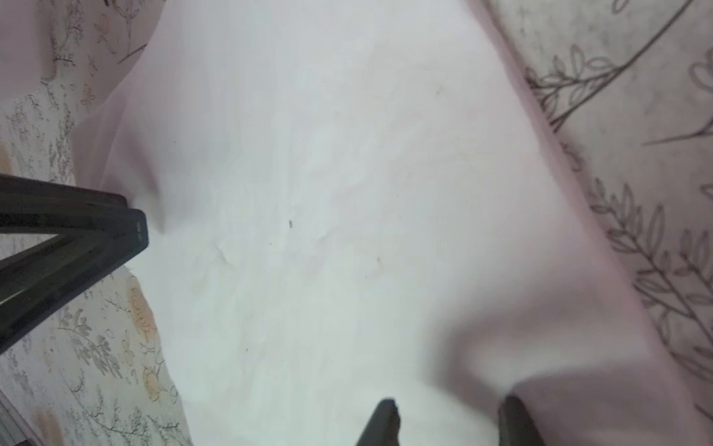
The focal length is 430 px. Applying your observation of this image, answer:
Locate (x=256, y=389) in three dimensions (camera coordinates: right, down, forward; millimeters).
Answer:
(-31, 52, 164)

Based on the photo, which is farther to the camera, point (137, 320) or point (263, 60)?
point (137, 320)

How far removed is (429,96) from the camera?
0.293ft

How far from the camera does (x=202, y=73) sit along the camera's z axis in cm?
15.3

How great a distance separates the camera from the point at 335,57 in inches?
4.14

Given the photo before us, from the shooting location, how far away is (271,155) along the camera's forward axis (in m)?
0.131

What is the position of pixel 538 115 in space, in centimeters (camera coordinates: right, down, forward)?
(3.4, -1.9, 7.6)

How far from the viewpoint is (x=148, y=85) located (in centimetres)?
18.5

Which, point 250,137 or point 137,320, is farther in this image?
point 137,320

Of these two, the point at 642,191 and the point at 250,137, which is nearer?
the point at 642,191

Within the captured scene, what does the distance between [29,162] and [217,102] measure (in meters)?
0.249

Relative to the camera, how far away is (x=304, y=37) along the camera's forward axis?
0.112m

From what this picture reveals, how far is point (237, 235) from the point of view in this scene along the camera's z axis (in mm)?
153

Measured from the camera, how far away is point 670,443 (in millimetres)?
71

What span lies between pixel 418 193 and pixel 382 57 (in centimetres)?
2.9

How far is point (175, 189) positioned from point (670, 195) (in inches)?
6.56

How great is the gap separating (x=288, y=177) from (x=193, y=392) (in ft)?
0.393

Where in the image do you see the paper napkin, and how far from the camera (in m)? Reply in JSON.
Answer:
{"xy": [320, 103], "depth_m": 0.112}
